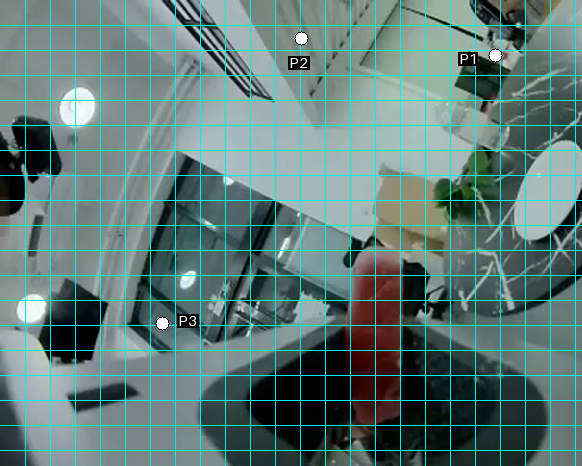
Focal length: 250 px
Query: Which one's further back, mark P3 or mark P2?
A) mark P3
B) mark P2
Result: A) mark P3
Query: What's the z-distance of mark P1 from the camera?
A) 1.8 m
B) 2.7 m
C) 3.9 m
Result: B) 2.7 m
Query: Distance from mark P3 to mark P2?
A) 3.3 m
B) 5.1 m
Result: B) 5.1 m
